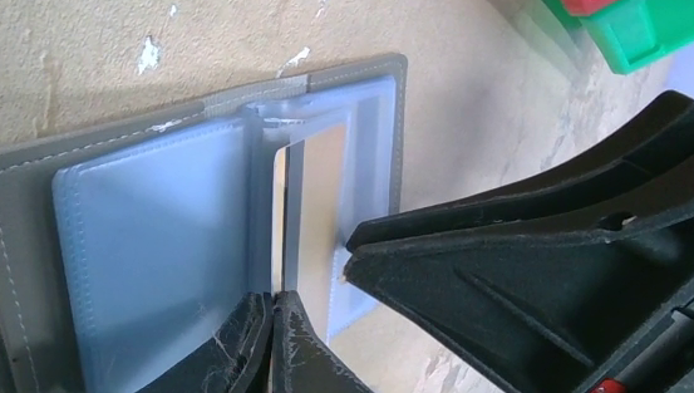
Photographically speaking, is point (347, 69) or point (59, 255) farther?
point (347, 69)

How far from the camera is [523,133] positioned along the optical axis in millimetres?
347

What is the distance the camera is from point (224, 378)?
0.082 meters

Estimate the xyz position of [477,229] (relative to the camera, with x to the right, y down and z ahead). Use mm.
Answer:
(40, 10, 172)

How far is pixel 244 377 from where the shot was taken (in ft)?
0.276

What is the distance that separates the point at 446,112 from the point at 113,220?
0.174 m

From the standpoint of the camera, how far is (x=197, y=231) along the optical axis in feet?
0.471

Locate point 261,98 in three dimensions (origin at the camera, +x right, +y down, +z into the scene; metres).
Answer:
(-0.025, -0.028, 0.157)

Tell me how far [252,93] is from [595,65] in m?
0.359

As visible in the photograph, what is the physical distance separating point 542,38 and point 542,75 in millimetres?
26

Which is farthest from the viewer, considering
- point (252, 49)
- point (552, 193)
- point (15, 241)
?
point (552, 193)

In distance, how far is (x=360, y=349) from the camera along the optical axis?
0.850 ft

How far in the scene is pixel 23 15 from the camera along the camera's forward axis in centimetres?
10.2

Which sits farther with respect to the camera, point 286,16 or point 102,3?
point 286,16

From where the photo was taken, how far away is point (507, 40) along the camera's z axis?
0.288 meters

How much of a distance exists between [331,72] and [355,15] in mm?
21

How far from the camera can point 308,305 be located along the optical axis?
0.655 ft

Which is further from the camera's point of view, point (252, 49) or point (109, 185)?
point (252, 49)

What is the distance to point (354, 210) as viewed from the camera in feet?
0.675

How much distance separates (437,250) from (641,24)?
0.757 ft

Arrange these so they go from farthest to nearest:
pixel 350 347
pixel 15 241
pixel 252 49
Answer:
pixel 350 347
pixel 252 49
pixel 15 241

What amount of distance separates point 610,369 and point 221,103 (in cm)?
13.7

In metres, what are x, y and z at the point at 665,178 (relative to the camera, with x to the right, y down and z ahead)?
(0.089, -0.005, 0.159)
